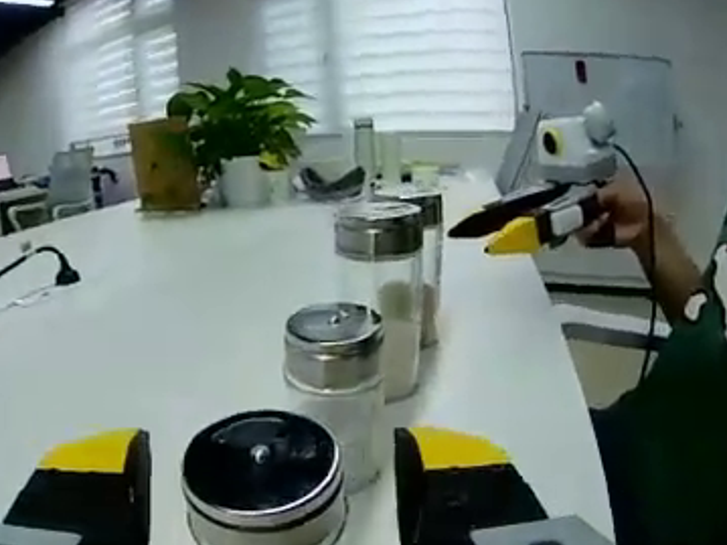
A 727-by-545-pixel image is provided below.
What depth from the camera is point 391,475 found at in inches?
8.19

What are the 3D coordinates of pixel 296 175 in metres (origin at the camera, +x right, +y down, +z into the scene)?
(-0.193, -0.287, 1.226)

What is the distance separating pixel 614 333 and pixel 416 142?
83.88 inches

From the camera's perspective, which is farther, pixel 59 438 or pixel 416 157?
pixel 416 157

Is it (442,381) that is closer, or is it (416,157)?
(442,381)

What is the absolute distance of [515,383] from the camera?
287mm

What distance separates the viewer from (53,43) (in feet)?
9.862

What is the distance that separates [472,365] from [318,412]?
17.2 cm

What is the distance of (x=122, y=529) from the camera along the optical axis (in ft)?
0.191

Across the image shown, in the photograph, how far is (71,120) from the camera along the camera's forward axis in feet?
10.511

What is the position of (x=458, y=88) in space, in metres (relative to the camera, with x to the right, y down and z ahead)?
(0.594, -1.050, 2.296)

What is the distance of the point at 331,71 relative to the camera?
2.459 meters

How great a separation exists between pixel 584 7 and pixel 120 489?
272.3 cm

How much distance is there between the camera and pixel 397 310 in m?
0.253

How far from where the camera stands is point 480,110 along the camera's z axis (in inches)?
90.81

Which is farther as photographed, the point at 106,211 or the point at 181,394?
the point at 106,211

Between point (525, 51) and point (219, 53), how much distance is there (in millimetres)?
2026

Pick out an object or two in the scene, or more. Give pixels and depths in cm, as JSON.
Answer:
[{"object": "squat shaker", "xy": [337, 390], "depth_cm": 17.4}, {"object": "short jar", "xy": [264, 517], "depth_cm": 8.5}, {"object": "tall bottle", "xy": [381, 290], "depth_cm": 24.8}]
